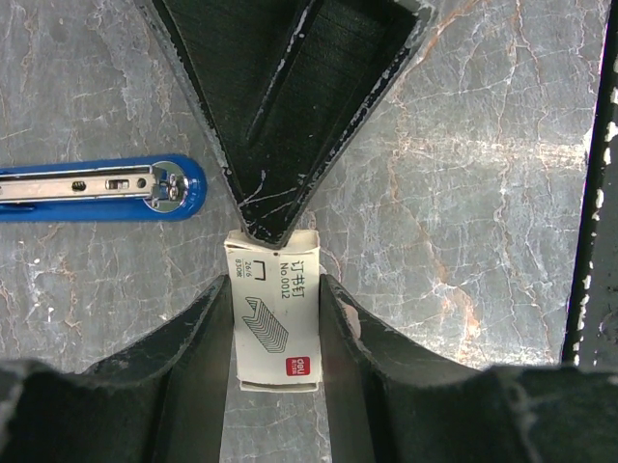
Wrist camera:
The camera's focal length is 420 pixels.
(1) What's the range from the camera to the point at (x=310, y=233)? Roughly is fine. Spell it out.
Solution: fourteen centimetres
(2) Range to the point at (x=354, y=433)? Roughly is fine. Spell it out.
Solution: eight centimetres
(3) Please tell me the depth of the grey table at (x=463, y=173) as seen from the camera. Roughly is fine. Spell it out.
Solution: twenty-two centimetres
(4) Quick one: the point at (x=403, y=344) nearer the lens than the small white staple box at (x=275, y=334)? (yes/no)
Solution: yes
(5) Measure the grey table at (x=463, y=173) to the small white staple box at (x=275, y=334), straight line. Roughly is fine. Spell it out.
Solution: thirteen centimetres
